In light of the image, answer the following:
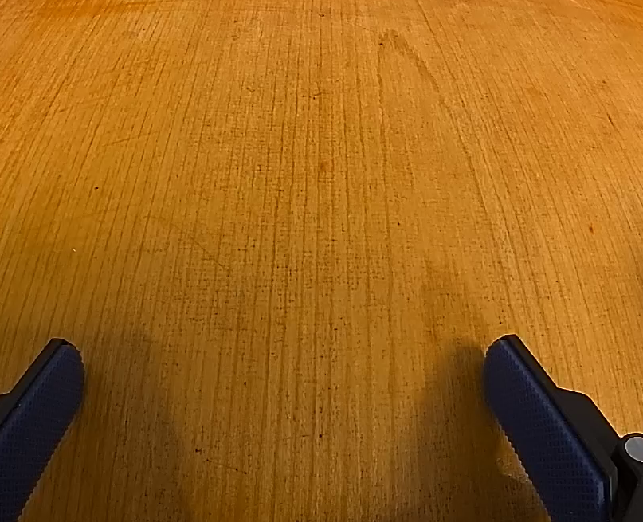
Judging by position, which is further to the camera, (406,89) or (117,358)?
(406,89)

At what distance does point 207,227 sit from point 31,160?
72 mm

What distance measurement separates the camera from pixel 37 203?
136mm

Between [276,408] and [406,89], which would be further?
[406,89]

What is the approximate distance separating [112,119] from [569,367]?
6.44 inches

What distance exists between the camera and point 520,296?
130mm

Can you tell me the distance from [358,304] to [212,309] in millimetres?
37

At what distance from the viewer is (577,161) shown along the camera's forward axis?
158 mm

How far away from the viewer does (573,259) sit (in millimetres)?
137

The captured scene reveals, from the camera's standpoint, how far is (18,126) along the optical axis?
15.3cm

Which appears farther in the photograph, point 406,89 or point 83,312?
point 406,89

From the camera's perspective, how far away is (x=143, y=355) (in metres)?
0.12

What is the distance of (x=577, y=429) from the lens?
77 millimetres

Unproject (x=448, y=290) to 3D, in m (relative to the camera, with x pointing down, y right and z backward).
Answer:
(0.008, 0.034, -0.130)

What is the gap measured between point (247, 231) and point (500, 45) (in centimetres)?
14.2

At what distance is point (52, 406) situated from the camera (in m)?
0.09

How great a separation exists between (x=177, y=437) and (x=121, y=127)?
0.345 ft

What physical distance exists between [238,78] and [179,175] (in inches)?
1.94

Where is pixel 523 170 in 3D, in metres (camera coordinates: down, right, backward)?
(-0.029, 0.068, -0.154)

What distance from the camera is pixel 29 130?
0.499ft

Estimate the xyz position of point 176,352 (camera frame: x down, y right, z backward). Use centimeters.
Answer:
(2.3, -3.5, -11.7)
